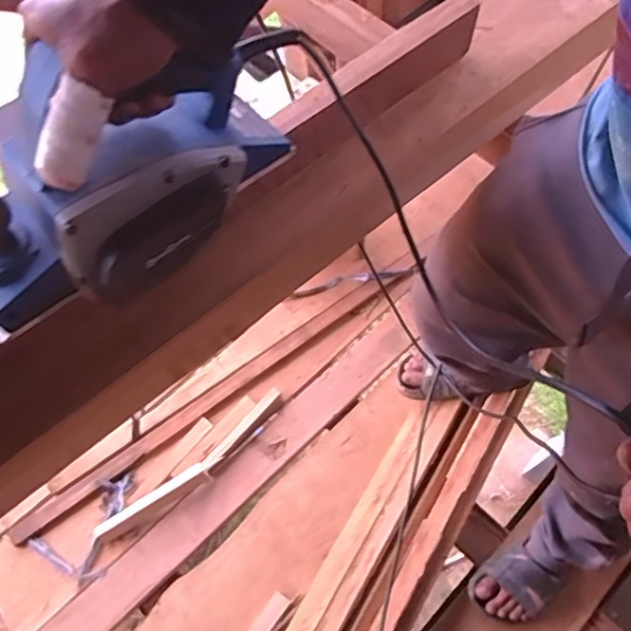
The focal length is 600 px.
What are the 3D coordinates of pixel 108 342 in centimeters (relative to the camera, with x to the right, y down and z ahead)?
(-17.6, 2.3, 52.5)

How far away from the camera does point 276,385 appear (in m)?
1.247

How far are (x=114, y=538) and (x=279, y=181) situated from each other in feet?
2.731

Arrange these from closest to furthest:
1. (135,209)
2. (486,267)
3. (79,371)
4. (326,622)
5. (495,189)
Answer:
(135,209) → (79,371) → (495,189) → (486,267) → (326,622)

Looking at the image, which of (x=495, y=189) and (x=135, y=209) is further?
(x=495, y=189)

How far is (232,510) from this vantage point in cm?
113.9

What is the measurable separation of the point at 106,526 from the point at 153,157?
903mm

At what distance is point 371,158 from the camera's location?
0.599 metres

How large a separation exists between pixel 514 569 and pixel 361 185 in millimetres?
761

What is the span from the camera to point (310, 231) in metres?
0.575

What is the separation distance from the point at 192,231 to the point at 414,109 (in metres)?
0.312

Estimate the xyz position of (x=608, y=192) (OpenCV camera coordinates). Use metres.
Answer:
(0.243, -0.102, 0.482)

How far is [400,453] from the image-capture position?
1.108 meters

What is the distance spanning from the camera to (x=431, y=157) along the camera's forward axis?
63.0 cm

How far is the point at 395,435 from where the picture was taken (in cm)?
118.1

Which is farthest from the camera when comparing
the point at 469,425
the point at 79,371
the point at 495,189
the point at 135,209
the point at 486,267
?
the point at 469,425

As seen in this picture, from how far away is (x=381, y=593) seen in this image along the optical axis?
39.05 inches

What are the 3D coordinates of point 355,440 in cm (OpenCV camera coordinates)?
(8.1, 25.1, 118.7)

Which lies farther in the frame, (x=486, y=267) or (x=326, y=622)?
(x=326, y=622)

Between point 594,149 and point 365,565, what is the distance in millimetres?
787

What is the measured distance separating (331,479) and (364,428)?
0.121m

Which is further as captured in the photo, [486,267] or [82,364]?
[486,267]

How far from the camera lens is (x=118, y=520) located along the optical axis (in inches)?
44.48
